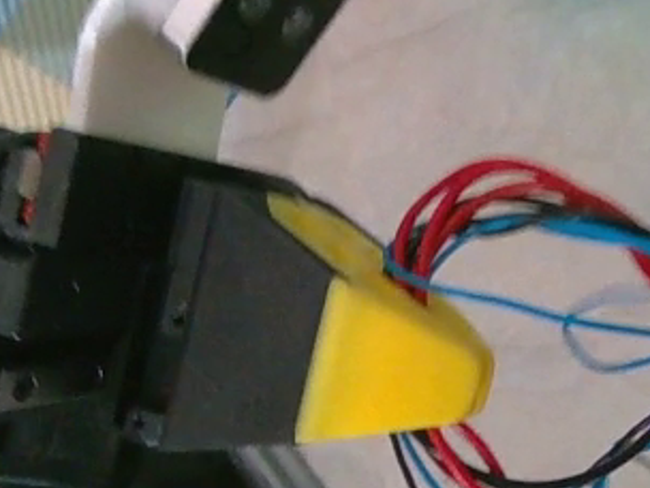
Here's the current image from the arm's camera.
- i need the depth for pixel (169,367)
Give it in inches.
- Around 7.5 inches.
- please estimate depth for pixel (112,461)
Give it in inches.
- Around 17.3 inches.
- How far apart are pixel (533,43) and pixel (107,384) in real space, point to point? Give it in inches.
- Around 15.2 inches.
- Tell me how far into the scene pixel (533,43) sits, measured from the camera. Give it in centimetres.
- Around 50.5 centimetres.
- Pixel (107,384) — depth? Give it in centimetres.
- Around 19.8 centimetres.
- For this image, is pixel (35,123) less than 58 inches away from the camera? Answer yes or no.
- Yes.
